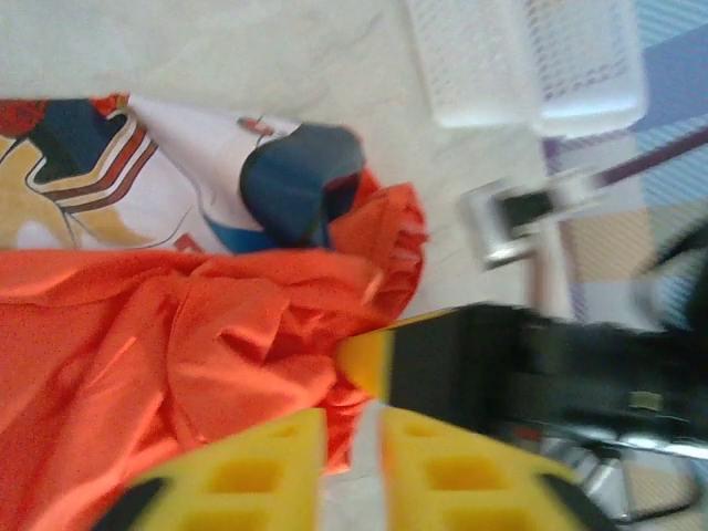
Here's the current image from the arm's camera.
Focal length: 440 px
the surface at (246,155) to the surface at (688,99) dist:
49.1cm.
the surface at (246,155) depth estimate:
23.3cm.
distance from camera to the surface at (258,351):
20.3cm.
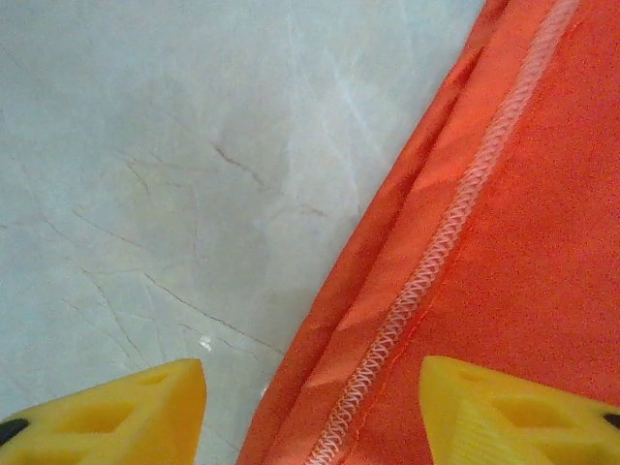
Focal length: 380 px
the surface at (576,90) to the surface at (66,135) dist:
17.8cm.
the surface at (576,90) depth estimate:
10.9cm.
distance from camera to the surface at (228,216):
13.4cm.
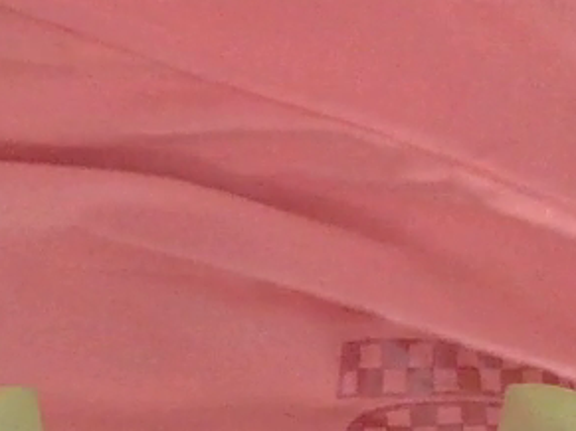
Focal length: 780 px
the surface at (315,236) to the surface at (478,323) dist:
5.1cm.
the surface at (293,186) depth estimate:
19.7cm.
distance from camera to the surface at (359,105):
19.7cm.
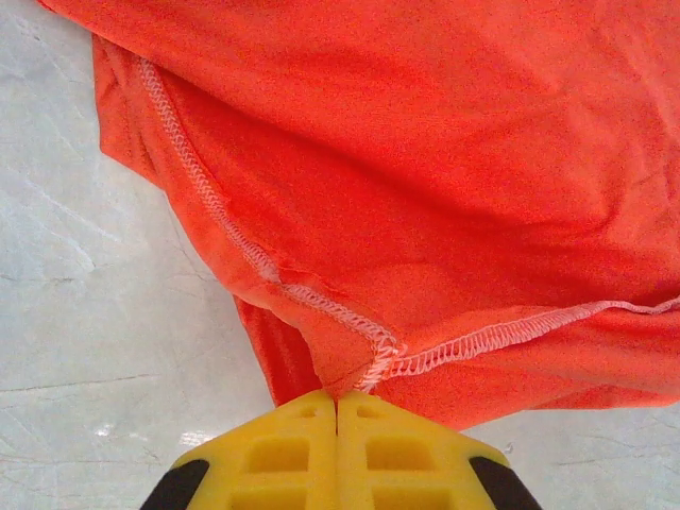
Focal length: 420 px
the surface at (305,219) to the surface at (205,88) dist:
7.1cm.
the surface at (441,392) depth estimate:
19.2cm.
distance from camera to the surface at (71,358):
19.1cm.
